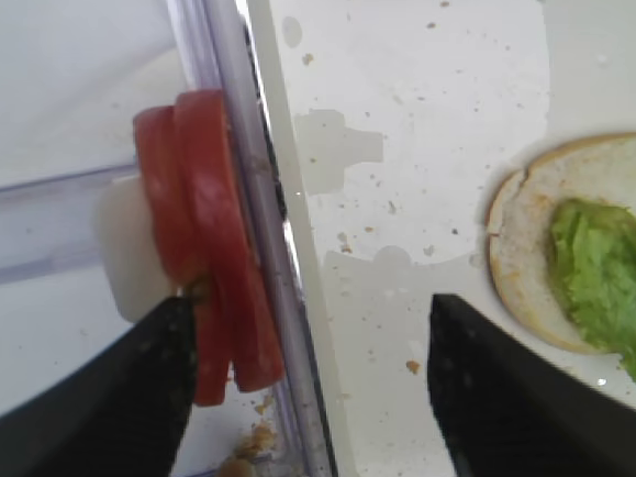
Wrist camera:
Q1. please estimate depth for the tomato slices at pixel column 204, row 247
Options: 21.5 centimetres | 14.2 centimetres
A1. 14.2 centimetres

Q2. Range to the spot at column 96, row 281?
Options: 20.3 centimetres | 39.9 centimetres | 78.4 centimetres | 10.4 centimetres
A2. 20.3 centimetres

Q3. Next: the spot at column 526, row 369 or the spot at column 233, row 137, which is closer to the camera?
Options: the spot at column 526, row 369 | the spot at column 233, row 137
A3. the spot at column 526, row 369

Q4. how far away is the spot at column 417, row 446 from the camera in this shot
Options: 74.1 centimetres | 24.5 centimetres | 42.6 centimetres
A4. 24.5 centimetres

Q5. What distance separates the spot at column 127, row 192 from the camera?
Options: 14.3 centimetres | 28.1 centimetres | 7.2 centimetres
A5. 14.3 centimetres

